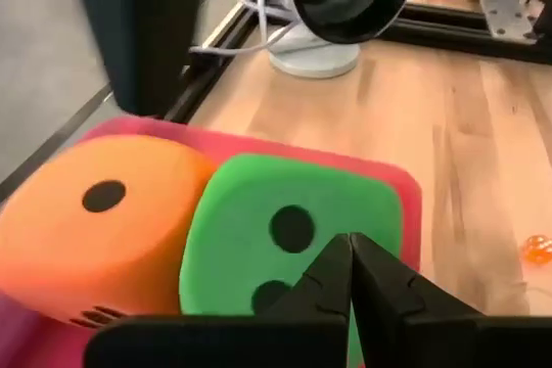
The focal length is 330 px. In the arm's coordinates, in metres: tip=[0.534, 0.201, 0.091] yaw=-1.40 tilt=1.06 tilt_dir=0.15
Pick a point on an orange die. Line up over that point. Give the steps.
Orange die: pixel (102, 230)
Going straight down, the gripper lands at: (331, 338)
Gap right in the image ≈ -0.096 m
Gap up in the image ≈ 0.015 m
Image right, in the arm's axes = (cos(yaw), sin(yaw)) = (cos(-1.40), sin(-1.40)) = (0.170, -0.985)
Image up, in the arm's axes = (-sin(yaw), cos(yaw)) = (0.985, 0.170)
Move = gap right × image right + gap up × image up = -0.096 × (0.170, -0.985) + 0.015 × (0.985, 0.170) = (-0.002, 0.097) m
New position = tip + move = (0.534, 0.201) + (-0.002, 0.097) = (0.532, 0.298) m
Length of the move = √((-0.002)² + 0.097²) = 0.097 m
Lined up already (within 0.02 m)? 0.097 ≥ 0.02, so no
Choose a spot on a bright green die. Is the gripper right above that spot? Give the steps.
Bright green die: pixel (295, 245)
Going straight down, the gripper lands at: (331, 338)
Gap right in the image ≈ -0.019 m
Gap up in the image ≈ 0.007 m
Image right, in the arm's axes = (cos(yaw), sin(yaw)) = (cos(-1.40), sin(-1.40)) = (0.170, -0.985)
Image up, in the arm's axes = (-sin(yaw), cos(yaw)) = (0.985, 0.170)
Move = gap right × image right + gap up × image up = -0.019 × (0.170, -0.985) + 0.007 × (0.985, 0.170) = (0.004, 0.020) m
New position = tip + move = (0.534, 0.201) + (0.004, 0.020) = (0.538, 0.221) m
Length of the move = √(0.004² + 0.020²) = 0.02040 m
Lined up (within 0.02 m)? 0.02040 ≥ 0.02, so no
